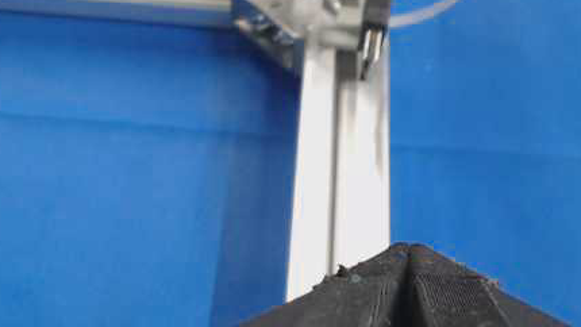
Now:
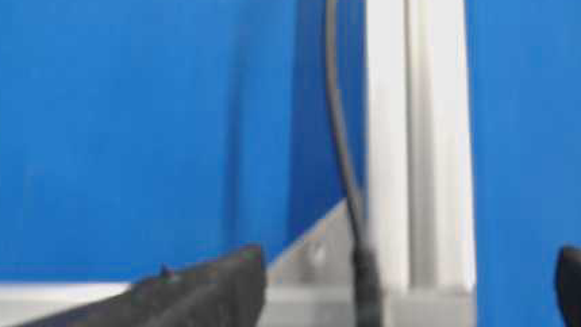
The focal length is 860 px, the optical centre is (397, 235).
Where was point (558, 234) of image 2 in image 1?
out of view
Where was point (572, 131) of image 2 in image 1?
out of view
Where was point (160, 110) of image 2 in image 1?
out of view
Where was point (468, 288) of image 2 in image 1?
out of view
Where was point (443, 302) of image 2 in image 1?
out of view
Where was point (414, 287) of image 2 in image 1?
out of view
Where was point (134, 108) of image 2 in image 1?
out of view
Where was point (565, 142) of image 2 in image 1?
out of view
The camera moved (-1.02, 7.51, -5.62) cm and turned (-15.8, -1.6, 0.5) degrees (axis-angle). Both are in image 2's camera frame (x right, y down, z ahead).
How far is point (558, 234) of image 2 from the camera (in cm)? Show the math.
In image 1: out of view, so can't triangulate
Depth ≈ 27.6 cm
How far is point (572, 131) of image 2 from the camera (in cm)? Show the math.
In image 1: out of view, so can't triangulate
Depth ≈ 29.2 cm
